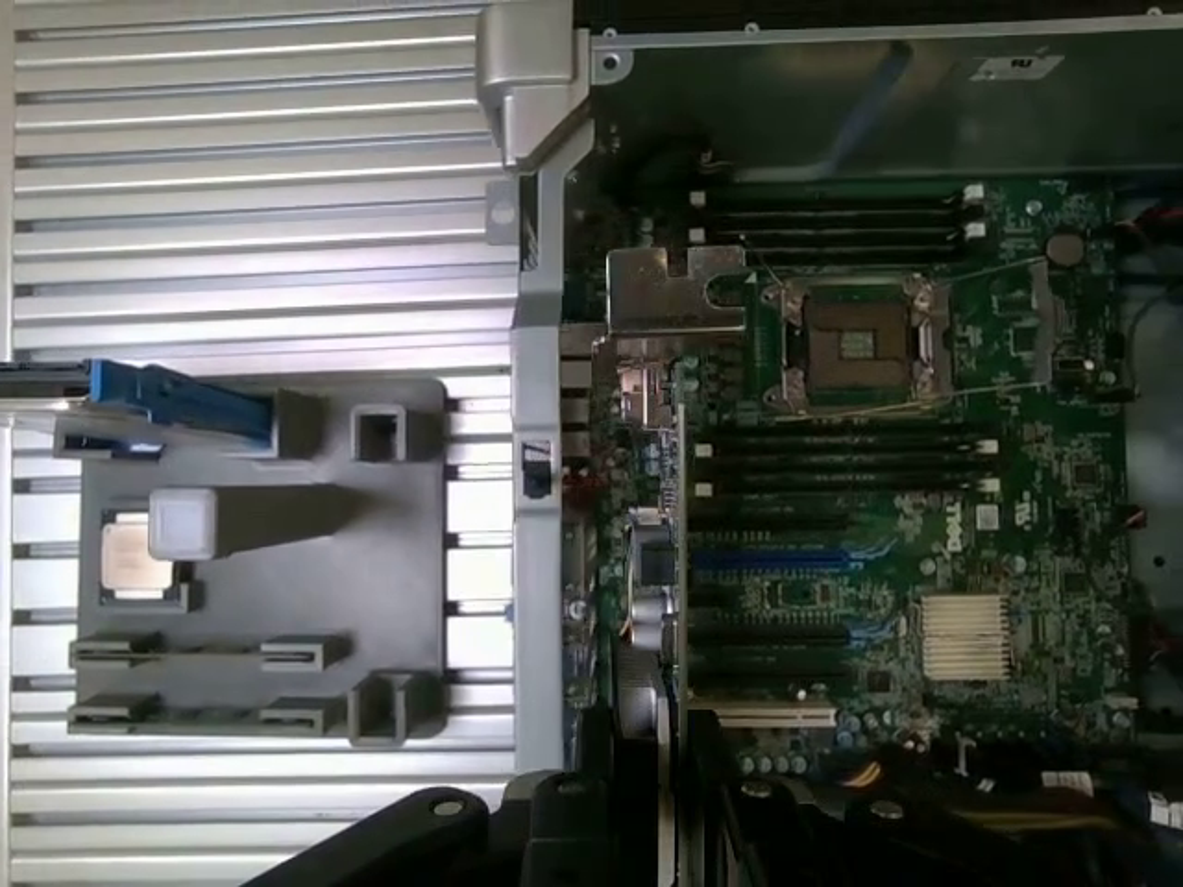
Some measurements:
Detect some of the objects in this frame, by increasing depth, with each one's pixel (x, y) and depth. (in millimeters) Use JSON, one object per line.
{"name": "blue plastic part", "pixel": [165, 398], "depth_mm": 299}
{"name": "silver heatsink", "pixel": [965, 638], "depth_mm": 382}
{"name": "blue plastic part", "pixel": [862, 636], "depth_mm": 390}
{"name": "green computer motherboard", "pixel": [901, 485], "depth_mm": 392}
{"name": "blue plastic part", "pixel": [819, 558], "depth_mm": 394}

